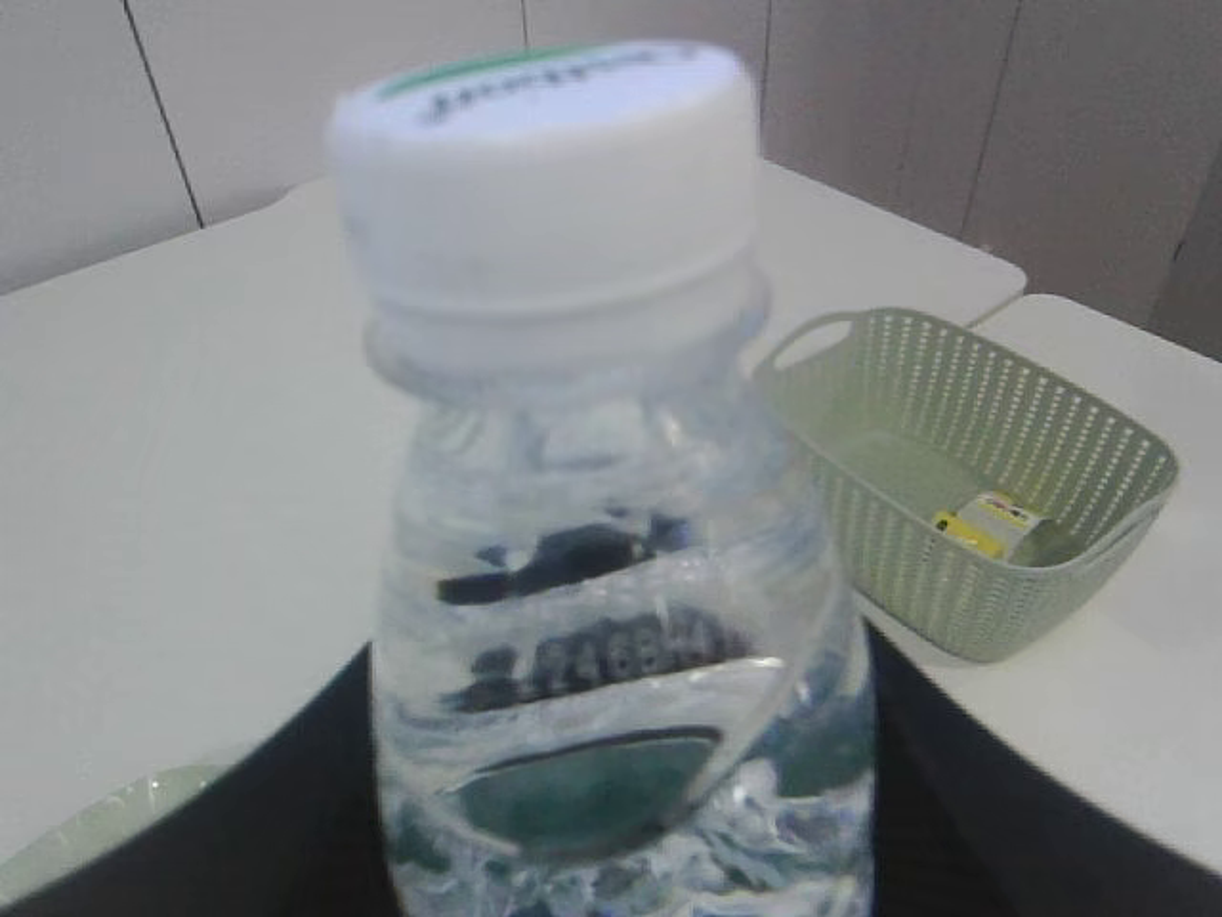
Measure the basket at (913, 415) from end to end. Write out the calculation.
Physical size: about 25.2 cm
Endpoints: (769, 355), (1105, 579)
Size in pixels = sqrt((1105 - 769)^2 + (579 - 355)^2) = 404 px
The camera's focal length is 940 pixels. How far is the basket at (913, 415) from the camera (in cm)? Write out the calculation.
Distance = focal length * physical size / size in pixels = 940 * 25.2 / 404 = 58.6 cm
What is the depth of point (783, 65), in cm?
134.2
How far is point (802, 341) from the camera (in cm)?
67.9
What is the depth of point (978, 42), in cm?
162.5
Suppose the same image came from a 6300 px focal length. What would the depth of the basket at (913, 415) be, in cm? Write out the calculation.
Distance = focal length * physical size / size in pixels = 6300 * 25.2 / 404 = 393.0 cm
